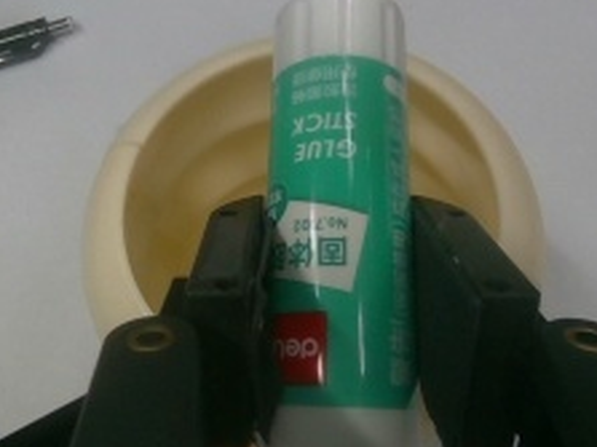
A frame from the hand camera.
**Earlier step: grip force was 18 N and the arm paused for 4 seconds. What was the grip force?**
18 N

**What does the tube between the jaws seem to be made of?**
plastic

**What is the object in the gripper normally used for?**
sticking paper together

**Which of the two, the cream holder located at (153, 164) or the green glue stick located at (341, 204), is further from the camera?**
the cream holder

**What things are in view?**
glue stick, cream bowl-like container, pen, black gripper fingers, pale surface

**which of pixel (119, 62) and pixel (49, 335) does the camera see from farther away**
pixel (119, 62)

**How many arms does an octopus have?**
eight

